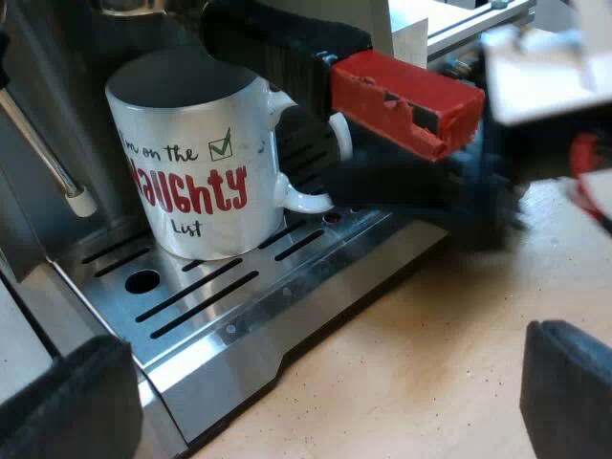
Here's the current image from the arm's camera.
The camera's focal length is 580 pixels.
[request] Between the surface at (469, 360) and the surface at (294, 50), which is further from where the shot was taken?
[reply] surface at (469, 360)
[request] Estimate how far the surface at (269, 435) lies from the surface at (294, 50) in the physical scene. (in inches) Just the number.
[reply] 7.9
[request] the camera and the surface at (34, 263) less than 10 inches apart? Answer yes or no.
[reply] no
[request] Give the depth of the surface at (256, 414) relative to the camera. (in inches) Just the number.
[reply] 12.4
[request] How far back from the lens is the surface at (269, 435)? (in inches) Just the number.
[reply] 12.0
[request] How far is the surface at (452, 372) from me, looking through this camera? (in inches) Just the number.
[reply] 12.8
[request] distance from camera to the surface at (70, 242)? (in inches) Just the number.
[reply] 13.5
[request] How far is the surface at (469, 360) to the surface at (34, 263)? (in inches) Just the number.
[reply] 10.1
